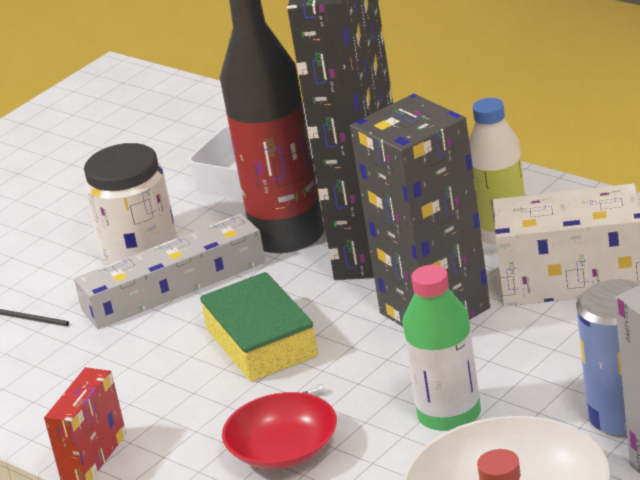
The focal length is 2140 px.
How far is the bowl at pixel (279,429) away from the box at pixel (169,270)?
A) 0.5 m
B) 0.3 m
C) 1.1 m
B
i need the depth for the jar at pixel (128,200)
A) 1.0 m
B) 0.5 m
C) 0.2 m
D) 2.1 m
D
The box at pixel (169,270) — depth?
A) 2.1 m
B) 1.0 m
C) 0.5 m
D) 4.3 m
A
Estimate how far from the lens the point at (627,176) is.
A) 1.0 m
B) 7.2 m
C) 2.0 m
D) 3.8 m
D
